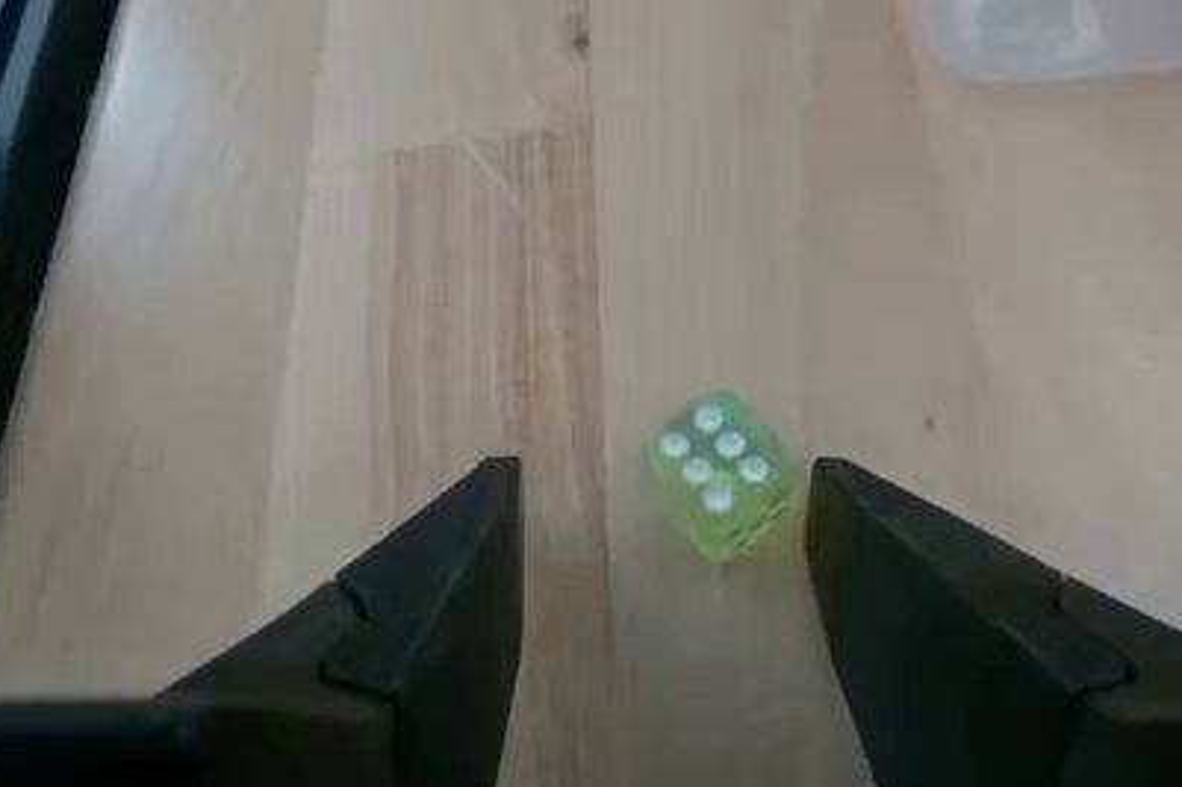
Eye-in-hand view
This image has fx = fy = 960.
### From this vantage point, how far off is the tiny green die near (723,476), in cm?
approx. 11.1 cm

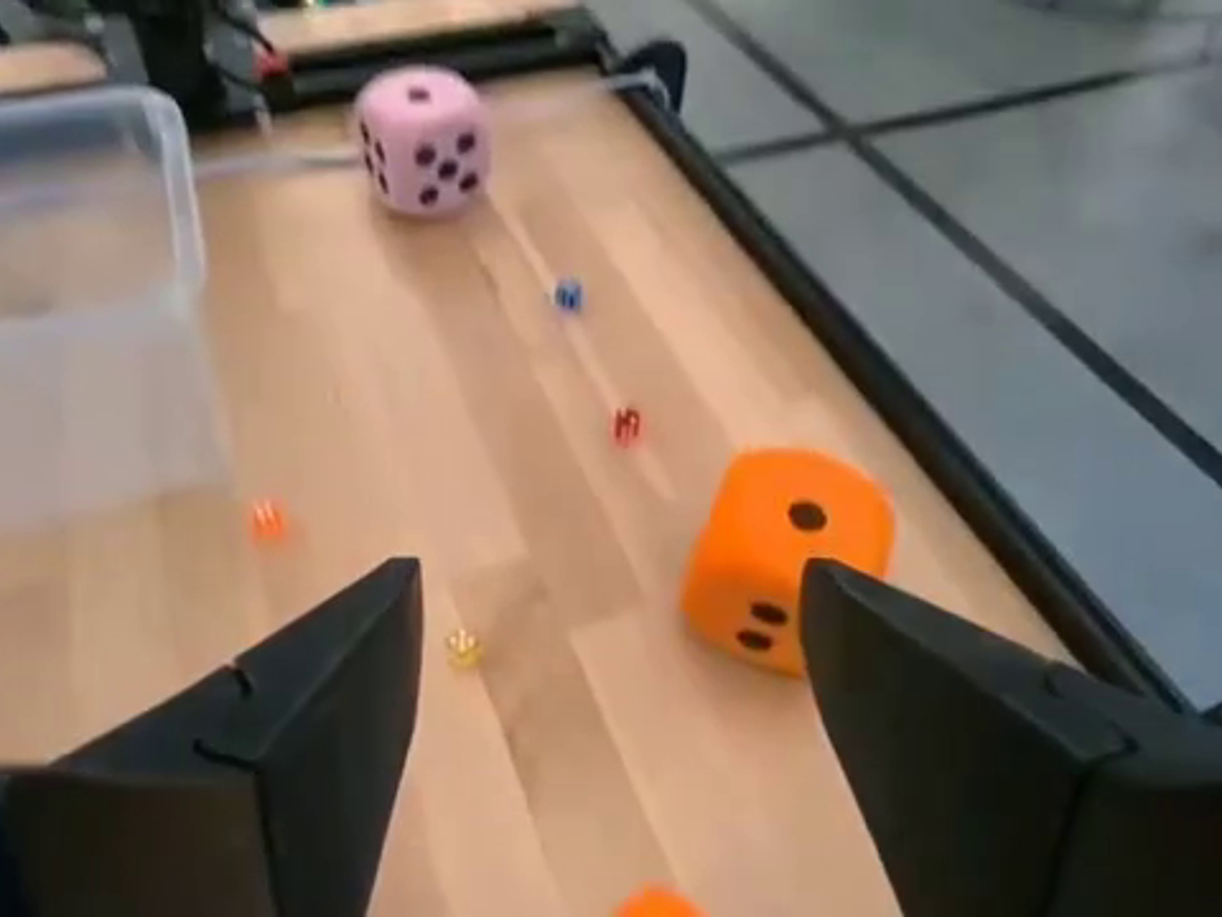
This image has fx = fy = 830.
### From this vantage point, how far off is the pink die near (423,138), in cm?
approx. 57.0 cm

